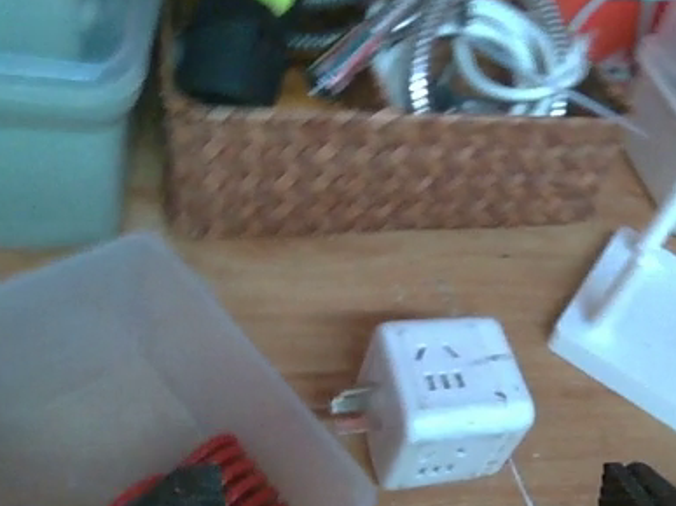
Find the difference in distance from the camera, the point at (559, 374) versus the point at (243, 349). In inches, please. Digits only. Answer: 4.1
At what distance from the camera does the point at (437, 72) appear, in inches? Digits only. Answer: 16.5
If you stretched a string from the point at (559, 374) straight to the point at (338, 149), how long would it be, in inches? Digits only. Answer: 6.6
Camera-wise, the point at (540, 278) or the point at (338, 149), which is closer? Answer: point at (338, 149)
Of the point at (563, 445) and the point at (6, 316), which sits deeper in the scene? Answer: point at (563, 445)
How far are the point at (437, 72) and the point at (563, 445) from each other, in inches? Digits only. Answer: 9.2
